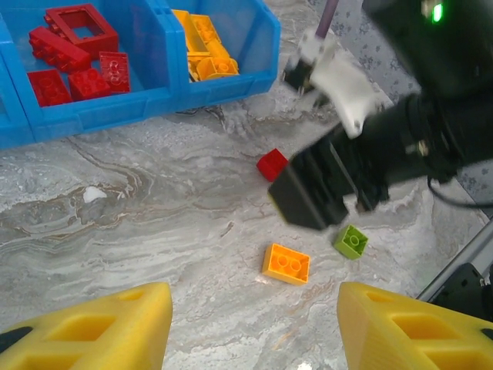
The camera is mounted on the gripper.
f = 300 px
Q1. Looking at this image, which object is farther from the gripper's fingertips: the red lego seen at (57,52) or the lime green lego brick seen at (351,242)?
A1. the red lego

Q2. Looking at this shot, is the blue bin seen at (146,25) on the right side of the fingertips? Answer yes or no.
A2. no

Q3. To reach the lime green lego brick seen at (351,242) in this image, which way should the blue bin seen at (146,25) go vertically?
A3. down

